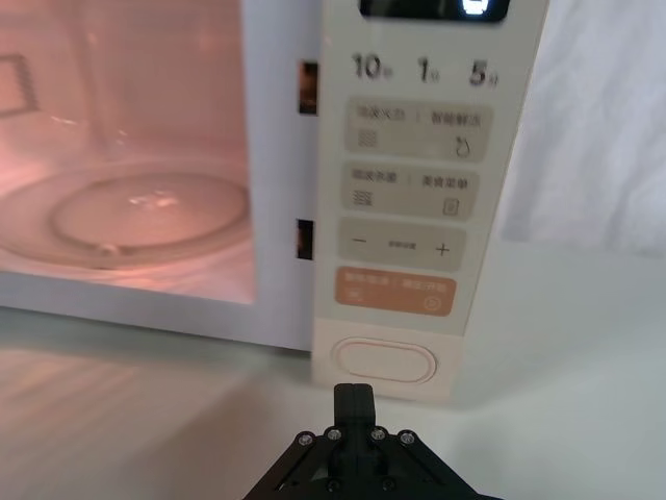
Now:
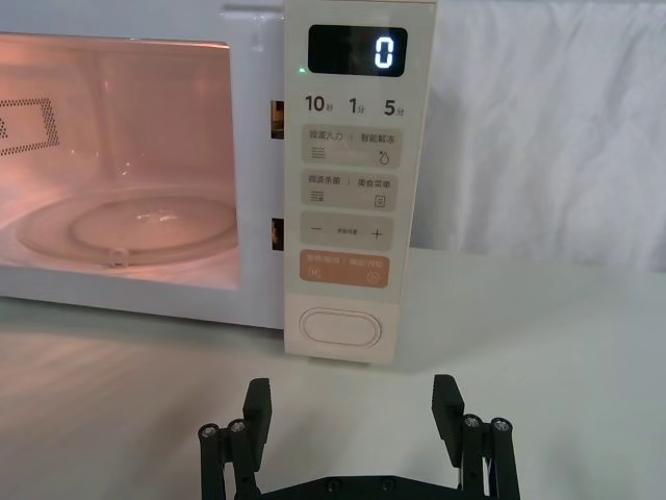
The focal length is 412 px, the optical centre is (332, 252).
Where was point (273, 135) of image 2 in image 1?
[301, 110]
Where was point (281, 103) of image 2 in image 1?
[313, 65]
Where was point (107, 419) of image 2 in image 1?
[91, 479]
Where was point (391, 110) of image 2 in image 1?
[480, 78]
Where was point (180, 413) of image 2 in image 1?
[183, 470]
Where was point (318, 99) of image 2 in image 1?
[372, 60]
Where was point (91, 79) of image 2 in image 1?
[73, 31]
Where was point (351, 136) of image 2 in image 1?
[417, 116]
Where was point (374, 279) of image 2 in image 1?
[433, 306]
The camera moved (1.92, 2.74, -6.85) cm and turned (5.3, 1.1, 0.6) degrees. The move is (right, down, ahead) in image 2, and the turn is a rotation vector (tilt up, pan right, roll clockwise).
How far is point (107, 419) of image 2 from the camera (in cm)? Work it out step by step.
Same point in image 1: (91, 479)
Lens distortion: small
With the camera's turn undone = (91, 479) rotated by (-5.3, -1.1, -0.6) degrees = (68, 537)
Shift in y = 537 − 419 = 118 px
Pixels from centre = 537 − 252 = 285 px
Depth = (focal length × move down − pixels from centre × move ahead) / shift = (412 × 2.74 − 285 × (-6.85)) / 118 = (1128.88 − (-1952.25)) / 118 = 3081.13 / 118 = 26.1 cm
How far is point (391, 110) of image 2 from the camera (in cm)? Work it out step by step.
Same point in image 1: (480, 78)
Lens distortion: small
With the camera's turn undone = (480, 78) rotated by (-5.3, -1.1, -0.6) degrees = (465, 121)
Shift in x = 465 − 391 = 74 px
Pixels from centre = 465 − 332 = 133 px
Depth = (focal length × move right − pixels from centre × move ahead) / shift = (412 × 1.92 − 133 × (-6.85)) / 74 = (791.04 − (-911.05)) / 74 = 1702.09 / 74 = 23.0 cm
